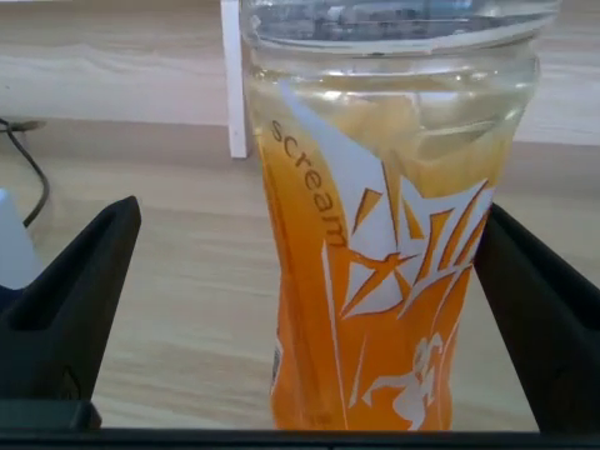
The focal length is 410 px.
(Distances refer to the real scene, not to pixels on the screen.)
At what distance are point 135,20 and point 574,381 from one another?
1.868 ft

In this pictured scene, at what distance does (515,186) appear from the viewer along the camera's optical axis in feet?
1.278

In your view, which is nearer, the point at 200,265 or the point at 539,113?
the point at 200,265

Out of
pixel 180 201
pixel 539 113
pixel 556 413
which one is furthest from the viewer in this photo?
pixel 539 113

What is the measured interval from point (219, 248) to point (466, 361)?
180mm

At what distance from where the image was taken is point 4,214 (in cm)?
23.2

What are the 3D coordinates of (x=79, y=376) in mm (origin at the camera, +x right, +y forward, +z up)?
(-45, 80, -31)

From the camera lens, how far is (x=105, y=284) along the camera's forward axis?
0.310 ft

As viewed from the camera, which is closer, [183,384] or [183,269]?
[183,384]

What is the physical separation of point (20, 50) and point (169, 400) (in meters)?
0.582

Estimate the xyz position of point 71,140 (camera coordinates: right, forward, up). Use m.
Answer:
(-0.296, 0.508, 0.110)

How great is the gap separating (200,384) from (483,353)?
0.495 feet

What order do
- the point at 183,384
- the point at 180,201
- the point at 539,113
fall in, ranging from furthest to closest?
1. the point at 539,113
2. the point at 180,201
3. the point at 183,384

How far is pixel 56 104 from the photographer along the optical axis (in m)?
0.580

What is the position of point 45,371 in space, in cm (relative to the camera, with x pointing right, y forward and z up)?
(-4.4, 6.7, -2.5)

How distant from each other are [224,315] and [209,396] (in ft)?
0.182

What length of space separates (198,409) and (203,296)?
0.263ft

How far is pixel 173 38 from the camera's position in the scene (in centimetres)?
50.1

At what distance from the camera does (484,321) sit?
0.245 metres

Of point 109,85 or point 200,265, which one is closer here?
point 200,265

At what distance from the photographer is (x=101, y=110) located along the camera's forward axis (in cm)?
57.3

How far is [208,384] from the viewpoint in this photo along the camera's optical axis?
0.206 m

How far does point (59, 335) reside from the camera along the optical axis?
0.073m
